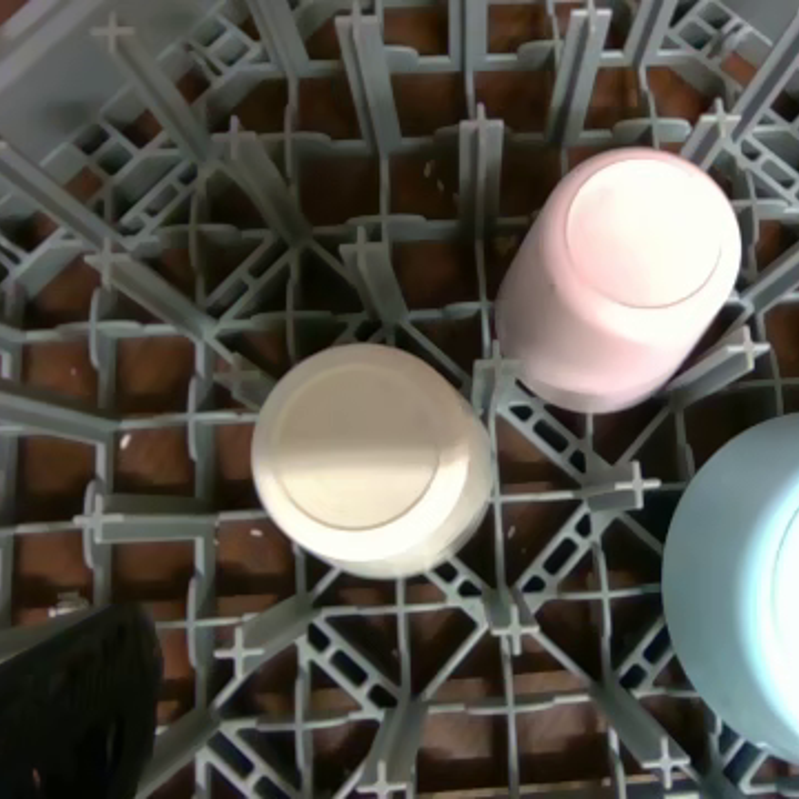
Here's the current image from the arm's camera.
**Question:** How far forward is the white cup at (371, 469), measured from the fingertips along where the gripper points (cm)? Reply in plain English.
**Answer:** The forward distance from the fingertips along the tool axis to the white cup at (371, 469) is 9 cm.

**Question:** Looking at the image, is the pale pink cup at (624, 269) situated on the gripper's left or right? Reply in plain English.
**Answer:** The lateral correction needed for the pale pink cup at (624, 269) is to the right.

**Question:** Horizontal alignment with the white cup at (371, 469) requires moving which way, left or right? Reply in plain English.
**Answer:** Aligning the TCP with the white cup at (371, 469) requires a shift to the left.

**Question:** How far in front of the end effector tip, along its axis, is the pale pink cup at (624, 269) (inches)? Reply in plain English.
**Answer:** The approach depth from the fingertips to the pale pink cup at (624, 269) is about 5 in.

